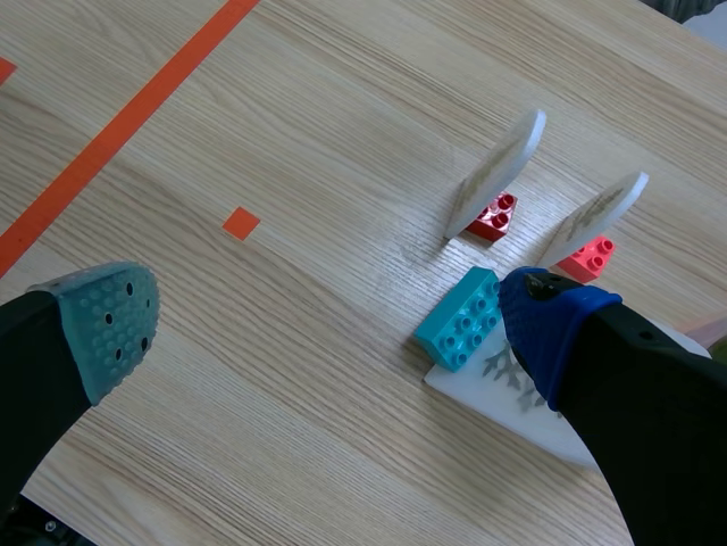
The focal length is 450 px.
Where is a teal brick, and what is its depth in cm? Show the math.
Position in the image: (460, 322)
Endpoints: (430, 357), (498, 279)
Apparent size = sqrt((498 - 430)^2 + (357 - 279)^2) = 103 px
True size ≈ 6.8 cm
Distance = focal length * true size / apparent size = 450 * 6.8 / 103 = 29.7 cm
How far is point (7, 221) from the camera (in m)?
0.300
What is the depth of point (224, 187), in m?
0.326
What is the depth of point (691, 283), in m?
0.352
